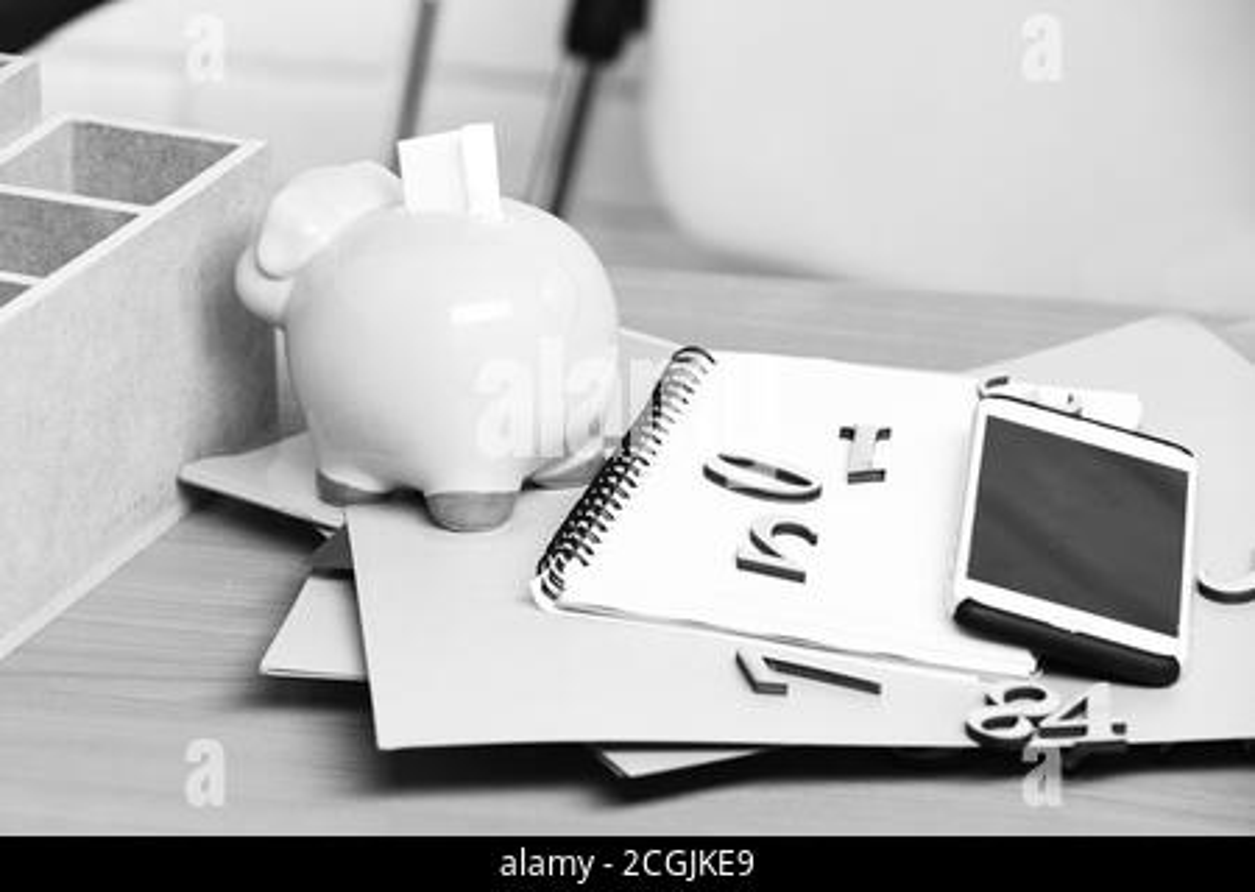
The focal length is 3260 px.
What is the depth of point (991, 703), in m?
1.02
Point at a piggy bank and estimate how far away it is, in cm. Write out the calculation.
Pixel: (436, 344)
Edges: (263, 221), (598, 461)
Size in the image = √((598 - 263)² + (461 - 221)²) = 412 px
True size ≈ 13.8 cm
Distance = focal length × true size / size in the image = 3260 × 13.8 / 412 = 109.2 cm
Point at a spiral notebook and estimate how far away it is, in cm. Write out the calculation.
Pixel: (785, 511)
Edges: (573, 511), (957, 511)
Size in the image = 957 - 573 = 384 px
True size ≈ 13.1 cm
Distance = focal length × true size / size in the image = 3260 × 13.1 / 384 = 111.2 cm
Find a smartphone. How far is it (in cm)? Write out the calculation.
Pixel: (1077, 542)
Edges: (994, 397), (1158, 684)
Size in the image = √((1158 - 994)² + (684 - 397)²) = 331 px
True size ≈ 11.0 cm
Distance = focal length × true size / size in the image = 3260 × 11.0 / 331 = 108.3 cm
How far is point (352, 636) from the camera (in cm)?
105.0
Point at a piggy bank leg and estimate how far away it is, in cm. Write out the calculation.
Pixel: (469, 511)
Edges: (428, 511), (511, 508)
Size in the image = √((511 - 428)² + (511 - 508)²) = 83 px
True size ≈ 2.8 cm
Distance = focal length × true size / size in the image = 3260 × 2.8 / 83 = 110.0 cm
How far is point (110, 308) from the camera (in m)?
1.09
